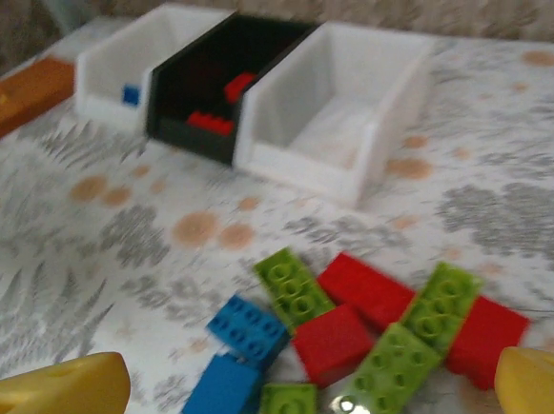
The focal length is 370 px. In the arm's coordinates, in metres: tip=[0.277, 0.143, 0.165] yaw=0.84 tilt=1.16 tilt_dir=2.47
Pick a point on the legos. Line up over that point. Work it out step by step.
Legos: pixel (374, 321)
Where the gripper would land: below the picture
Error right in the picture ≈ 0.025 m
Error up in the picture ≈ 0.079 m
Picture right, in the arm's axes = (cos(yaw), sin(yaw)) = (cos(0.84), sin(0.84)) = (0.667, 0.745)
Picture up, in the arm's axes = (-sin(yaw), cos(yaw)) = (-0.745, 0.667)
Move = error right × picture right + error up × picture up = 0.025 × (0.667, 0.745) + 0.079 × (-0.745, 0.667) = (-0.042, 0.071) m
Target = tip + move = (0.277, 0.143) + (-0.042, 0.071) = (0.235, 0.214) m
Distance to move = √((-0.042)² + 0.071²) = 0.082 m
Already lined up (within 0.02 m)? 0.082 ≥ 0.02, so no
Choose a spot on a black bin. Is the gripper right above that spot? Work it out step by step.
Black bin: pixel (192, 147)
Where the gripper would land: below the picture
Error right in the picture ≈ -0.128 m
Error up in the picture ≈ 0.263 m
Picture right, in the arm's axes = (cos(yaw), sin(yaw)) = (cos(0.84), sin(0.84)) = (0.667, 0.745)
Picture up, in the arm's axes = (-sin(yaw), cos(yaw)) = (-0.745, 0.667)
Move = error right × picture right + error up × picture up = -0.128 × (0.667, 0.745) + 0.263 × (-0.745, 0.667) = (-0.281, 0.080) m
Target = tip + move = (0.277, 0.143) + (-0.281, 0.080) = (-0.004, 0.223) m
Distance to move = √((-0.281)² + 0.080²) = 0.292 m
Lined up (within 0.02 m)? 0.292 ≥ 0.02, so no
